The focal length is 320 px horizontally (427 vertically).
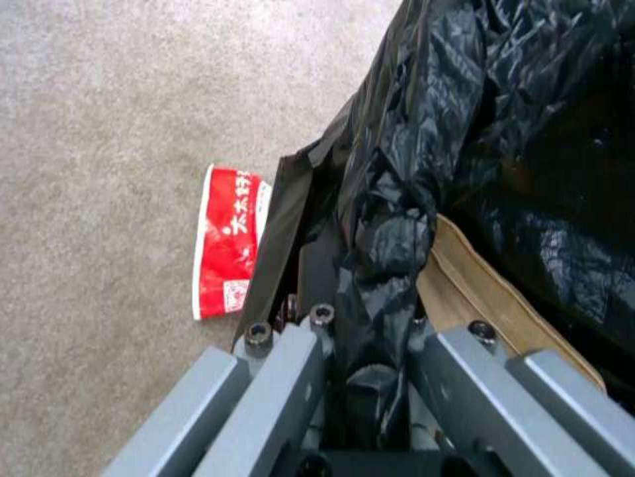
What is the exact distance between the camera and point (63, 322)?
0.31 metres

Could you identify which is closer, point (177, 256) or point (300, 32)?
point (177, 256)

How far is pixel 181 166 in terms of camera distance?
0.43 m

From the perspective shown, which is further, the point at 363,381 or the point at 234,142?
the point at 234,142

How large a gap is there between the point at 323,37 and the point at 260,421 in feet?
2.42

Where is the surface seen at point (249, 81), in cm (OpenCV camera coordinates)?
(-11.7, -20.1, 55.6)

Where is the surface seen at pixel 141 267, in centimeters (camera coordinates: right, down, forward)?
(-19.7, 2.6, 36.2)

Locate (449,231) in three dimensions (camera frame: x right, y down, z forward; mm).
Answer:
(82, -3, 201)

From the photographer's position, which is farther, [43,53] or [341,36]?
[341,36]

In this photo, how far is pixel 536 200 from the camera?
190mm

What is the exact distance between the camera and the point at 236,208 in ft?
1.35

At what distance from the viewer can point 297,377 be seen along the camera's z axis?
0.07 m

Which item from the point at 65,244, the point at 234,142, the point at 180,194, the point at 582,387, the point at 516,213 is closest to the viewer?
the point at 582,387

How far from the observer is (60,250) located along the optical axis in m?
0.34

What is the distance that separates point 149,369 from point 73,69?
0.33m

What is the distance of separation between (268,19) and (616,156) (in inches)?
24.98

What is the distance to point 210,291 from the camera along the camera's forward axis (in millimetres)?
356

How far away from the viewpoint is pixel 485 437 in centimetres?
6.8

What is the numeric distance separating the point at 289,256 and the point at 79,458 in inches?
10.82

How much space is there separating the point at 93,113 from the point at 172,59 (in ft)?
0.47

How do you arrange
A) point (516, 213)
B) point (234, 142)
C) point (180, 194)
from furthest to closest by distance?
point (234, 142)
point (180, 194)
point (516, 213)

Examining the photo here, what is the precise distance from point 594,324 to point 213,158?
0.43 meters

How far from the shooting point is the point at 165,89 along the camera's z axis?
18.71 inches
